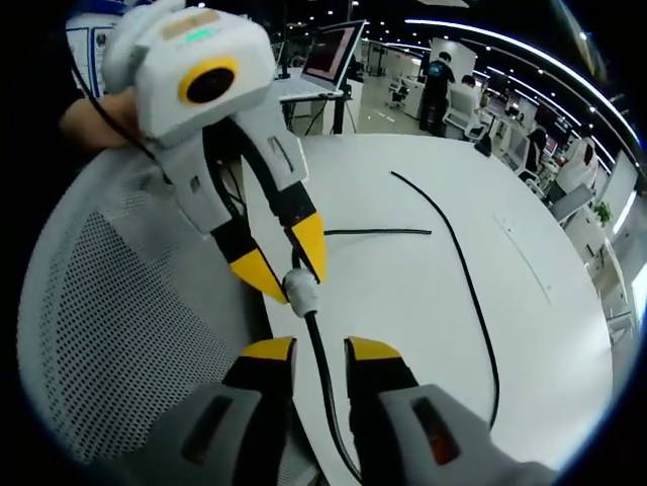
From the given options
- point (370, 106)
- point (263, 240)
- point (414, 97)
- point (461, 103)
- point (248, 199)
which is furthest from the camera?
point (370, 106)

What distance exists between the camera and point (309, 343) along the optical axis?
0.771ft

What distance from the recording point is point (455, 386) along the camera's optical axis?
0.197m

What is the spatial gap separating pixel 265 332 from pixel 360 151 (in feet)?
1.661

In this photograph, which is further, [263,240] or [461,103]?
[461,103]

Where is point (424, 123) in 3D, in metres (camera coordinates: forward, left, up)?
(2.846, -1.665, 2.030)

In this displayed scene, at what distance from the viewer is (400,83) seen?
3168mm

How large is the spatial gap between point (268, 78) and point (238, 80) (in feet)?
0.051

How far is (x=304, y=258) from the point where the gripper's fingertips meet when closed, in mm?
57

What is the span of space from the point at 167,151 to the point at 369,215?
0.341 metres

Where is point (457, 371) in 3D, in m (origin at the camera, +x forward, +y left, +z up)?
(0.211, -0.181, -0.171)

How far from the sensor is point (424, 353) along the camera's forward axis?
0.230m

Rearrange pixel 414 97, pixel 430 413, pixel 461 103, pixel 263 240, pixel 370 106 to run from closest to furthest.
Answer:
pixel 430 413, pixel 263 240, pixel 461 103, pixel 414 97, pixel 370 106

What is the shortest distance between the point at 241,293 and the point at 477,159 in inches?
38.05

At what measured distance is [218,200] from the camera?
108mm

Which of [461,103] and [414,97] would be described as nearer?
[461,103]

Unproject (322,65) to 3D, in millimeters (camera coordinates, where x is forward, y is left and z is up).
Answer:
(499, 3, 569)

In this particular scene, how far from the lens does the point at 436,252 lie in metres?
0.339

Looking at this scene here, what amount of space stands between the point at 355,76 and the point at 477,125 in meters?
3.233

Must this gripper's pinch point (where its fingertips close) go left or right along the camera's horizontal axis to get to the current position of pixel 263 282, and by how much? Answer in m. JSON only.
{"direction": "left", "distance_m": 0.042}

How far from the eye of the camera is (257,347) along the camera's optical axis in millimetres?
93

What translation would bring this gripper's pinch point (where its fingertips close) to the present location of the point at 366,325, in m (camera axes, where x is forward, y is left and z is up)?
(0.129, -0.050, -0.040)

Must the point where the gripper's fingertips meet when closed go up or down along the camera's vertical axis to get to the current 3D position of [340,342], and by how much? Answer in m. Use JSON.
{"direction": "down", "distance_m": 0.056}

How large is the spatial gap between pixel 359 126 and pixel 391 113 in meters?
1.297

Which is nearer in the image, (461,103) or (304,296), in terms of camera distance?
(304,296)

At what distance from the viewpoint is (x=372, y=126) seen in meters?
2.709

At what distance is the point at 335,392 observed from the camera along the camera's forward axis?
0.199 m
